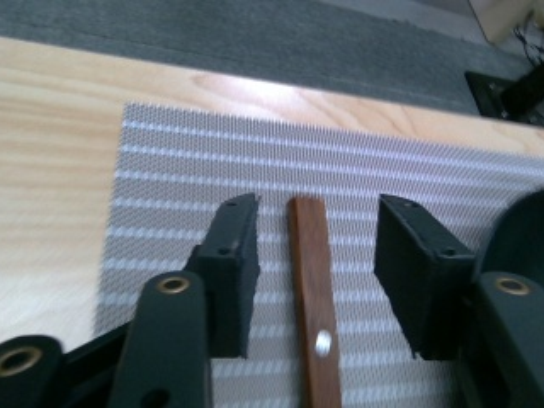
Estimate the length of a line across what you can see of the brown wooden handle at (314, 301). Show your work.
Physical size ~ 1.5 cm
Edges: (295, 304), (333, 300)
Apparent size = sqrt((333 - 295)**2 + (304 - 300)**2) = 38 px
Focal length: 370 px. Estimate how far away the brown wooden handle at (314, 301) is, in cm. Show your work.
Depth = focal length * physical size / apparent size = 370 * 1.5 / 38 = 14.6 cm
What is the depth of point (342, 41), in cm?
135.1
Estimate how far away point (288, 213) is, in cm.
16.8
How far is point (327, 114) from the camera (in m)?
0.204
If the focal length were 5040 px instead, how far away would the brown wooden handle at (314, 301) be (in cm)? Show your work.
Depth = focal length * physical size / apparent size = 5040 * 1.5 / 38 = 198.9 cm
